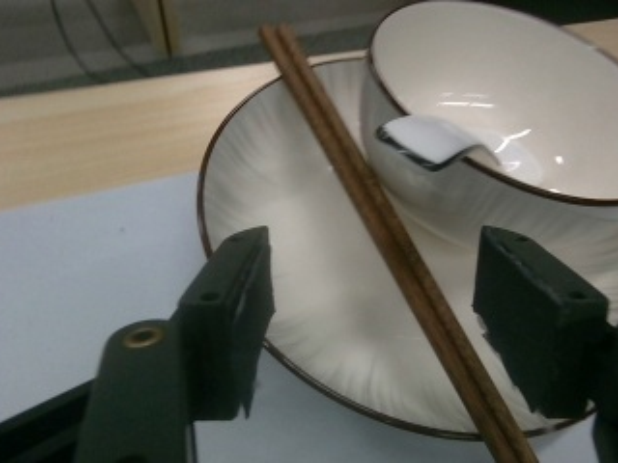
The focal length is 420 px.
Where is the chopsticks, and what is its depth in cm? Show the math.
Pixel: (379, 211)
Edges: (381, 255), (411, 237)
Size in pixels = sqrt((411 - 381)^2 + (255 - 237)^2) = 35 px
True size: about 1.2 cm
Distance from the camera = focal length * true size / size in pixels = 420 * 1.2 / 35 = 14.4 cm
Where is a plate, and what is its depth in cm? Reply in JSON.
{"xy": [311, 290], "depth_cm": 16.0}
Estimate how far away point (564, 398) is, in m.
0.076
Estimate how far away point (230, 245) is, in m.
0.090
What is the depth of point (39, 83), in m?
1.075
